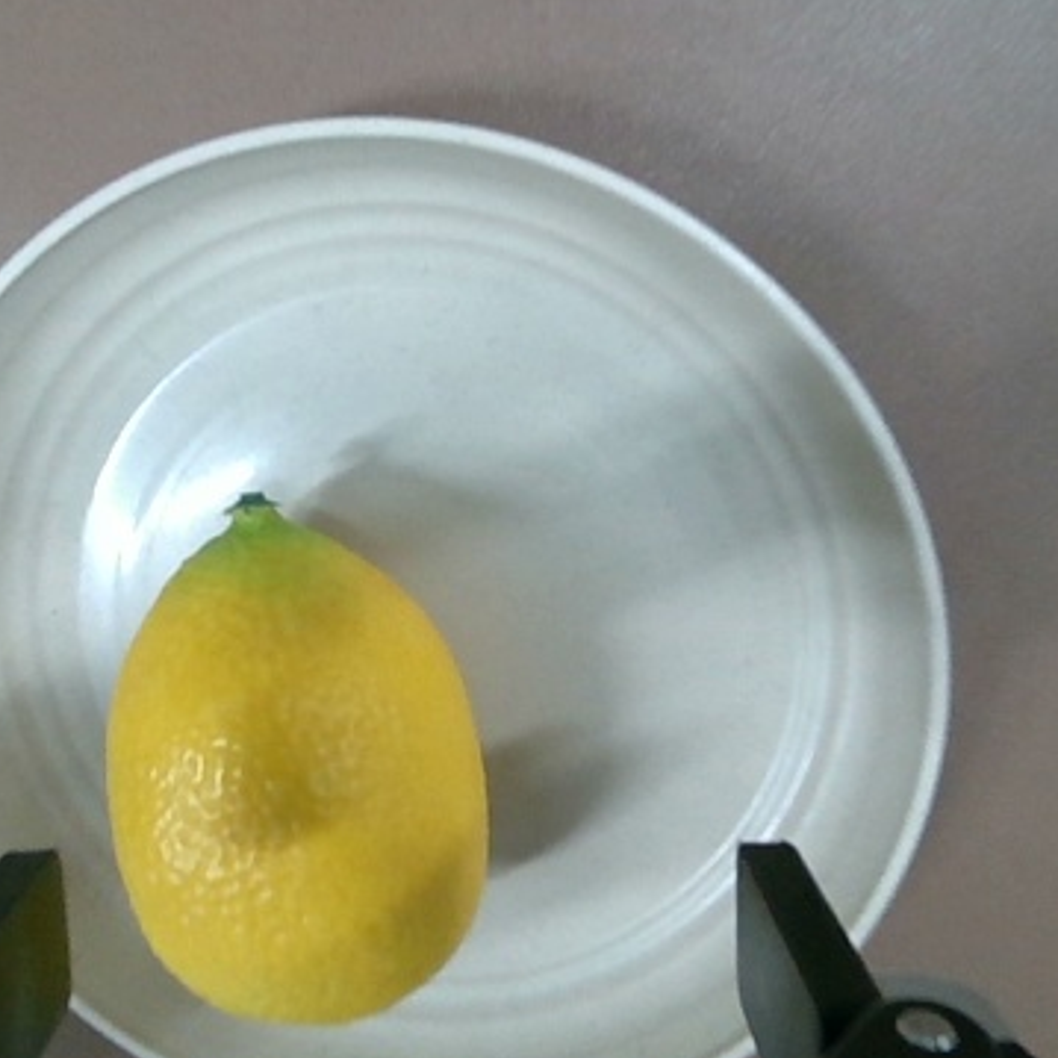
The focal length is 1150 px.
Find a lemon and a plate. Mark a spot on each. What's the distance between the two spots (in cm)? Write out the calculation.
Lemon: at (290, 738), depth ≈ 17.3 cm
Plate: at (487, 361), depth ≈ 21.4 cm
Difference in the image plane ≈ 6.7 cm
Depth difference = 21.4 - 17.3 = 4.1 cm
Straight-line distance = sqrt(difference in the image plane^2 + depth difference^2) = sqrt(6.7^2 + 4.1^2) = 7.9 cm
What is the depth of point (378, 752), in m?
0.18
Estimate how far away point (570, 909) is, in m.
0.23
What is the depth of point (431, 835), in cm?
18.5
